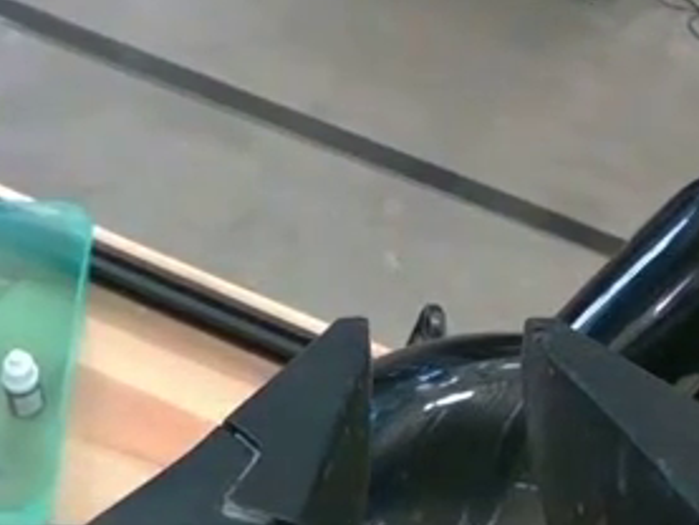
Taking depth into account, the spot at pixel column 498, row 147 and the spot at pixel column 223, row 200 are 0.71 meters apart.
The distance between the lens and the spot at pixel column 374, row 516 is 0.21 meters.
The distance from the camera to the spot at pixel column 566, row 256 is 1.82 meters.
